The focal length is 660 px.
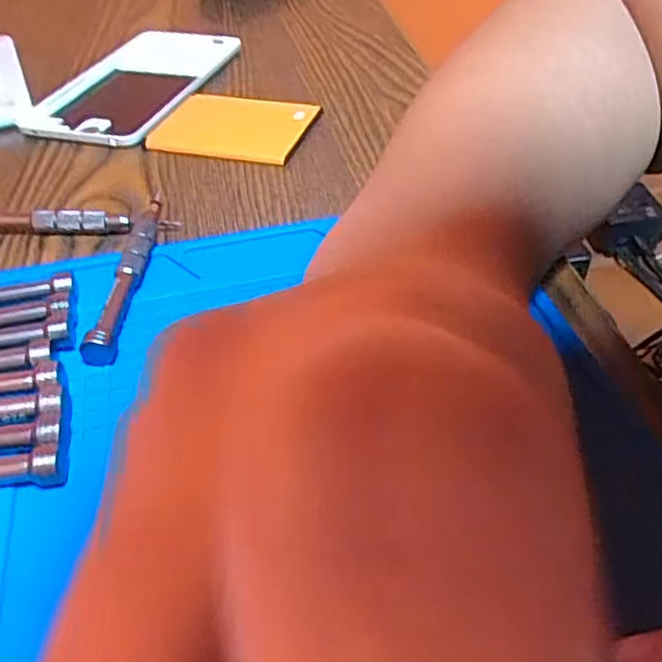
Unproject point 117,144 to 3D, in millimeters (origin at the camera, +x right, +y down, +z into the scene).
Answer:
(-115, -100, 353)

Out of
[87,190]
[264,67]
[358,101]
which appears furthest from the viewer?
[264,67]

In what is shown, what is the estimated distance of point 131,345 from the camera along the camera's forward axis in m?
0.238

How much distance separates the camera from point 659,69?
275mm

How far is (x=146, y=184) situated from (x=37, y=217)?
0.182 ft

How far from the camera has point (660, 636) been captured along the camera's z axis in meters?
0.144

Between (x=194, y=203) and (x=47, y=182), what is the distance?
83 mm

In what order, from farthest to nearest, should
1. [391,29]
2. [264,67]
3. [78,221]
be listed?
[391,29]
[264,67]
[78,221]

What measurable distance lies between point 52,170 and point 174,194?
74 millimetres

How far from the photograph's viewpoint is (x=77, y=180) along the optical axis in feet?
1.090

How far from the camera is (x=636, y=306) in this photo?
2.258 ft

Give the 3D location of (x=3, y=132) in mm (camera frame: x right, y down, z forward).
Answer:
(-183, -111, 368)

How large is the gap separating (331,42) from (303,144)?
0.157 m

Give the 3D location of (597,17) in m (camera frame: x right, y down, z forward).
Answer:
(0.105, -0.124, 0.260)

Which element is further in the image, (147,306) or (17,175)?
(17,175)

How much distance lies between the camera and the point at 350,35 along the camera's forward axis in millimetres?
471

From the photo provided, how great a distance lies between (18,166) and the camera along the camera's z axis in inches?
13.50

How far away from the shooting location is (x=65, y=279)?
9.88 inches

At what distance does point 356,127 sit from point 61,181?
0.158m

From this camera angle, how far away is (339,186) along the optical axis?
0.319m

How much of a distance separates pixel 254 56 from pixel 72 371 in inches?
11.70

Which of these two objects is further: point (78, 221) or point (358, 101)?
point (358, 101)
